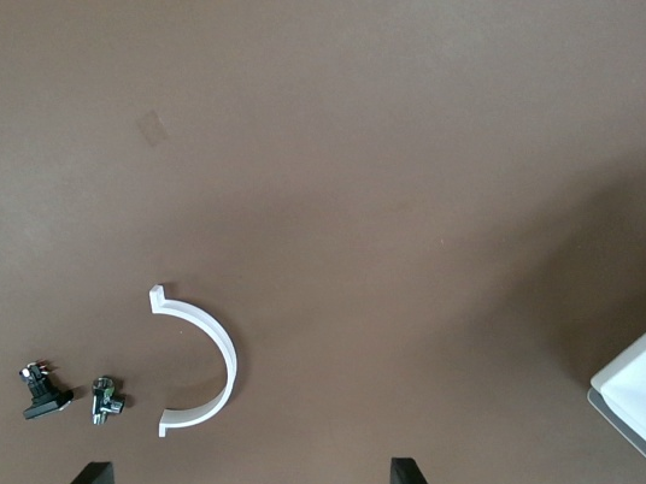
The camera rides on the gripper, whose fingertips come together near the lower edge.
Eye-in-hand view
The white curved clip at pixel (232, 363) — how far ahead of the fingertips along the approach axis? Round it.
37 centimeters
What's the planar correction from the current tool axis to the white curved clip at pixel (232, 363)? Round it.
5 centimeters left, 5 centimeters down
